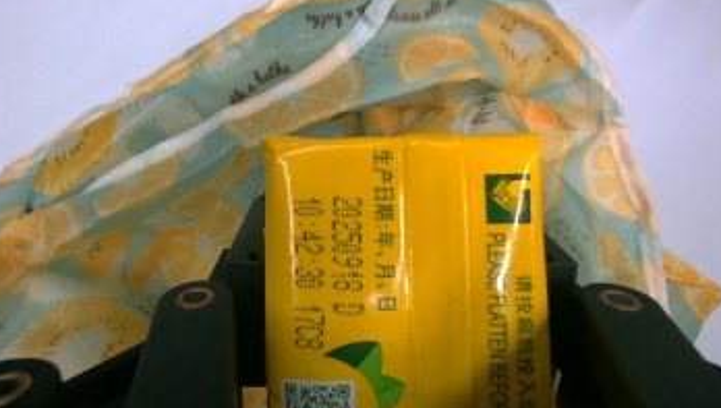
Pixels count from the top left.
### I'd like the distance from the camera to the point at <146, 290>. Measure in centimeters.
about 20.1 cm

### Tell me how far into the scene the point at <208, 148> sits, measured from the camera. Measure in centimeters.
about 15.0 cm

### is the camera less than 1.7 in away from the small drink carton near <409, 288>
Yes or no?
no

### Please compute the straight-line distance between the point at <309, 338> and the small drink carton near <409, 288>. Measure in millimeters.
about 17 mm

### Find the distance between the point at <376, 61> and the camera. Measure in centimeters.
about 15.9 cm

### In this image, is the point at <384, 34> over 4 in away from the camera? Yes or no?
yes

